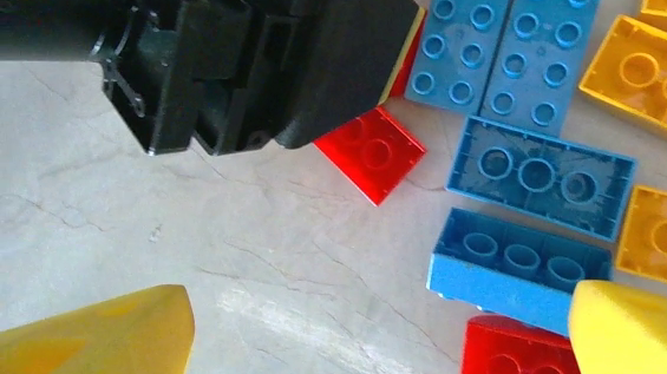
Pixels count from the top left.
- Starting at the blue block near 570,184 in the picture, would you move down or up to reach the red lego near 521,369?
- down
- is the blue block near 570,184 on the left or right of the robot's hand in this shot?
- right
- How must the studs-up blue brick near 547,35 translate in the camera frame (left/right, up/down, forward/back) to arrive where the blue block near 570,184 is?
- right: 0.8 cm, then down: 5.8 cm, then back: 0.4 cm
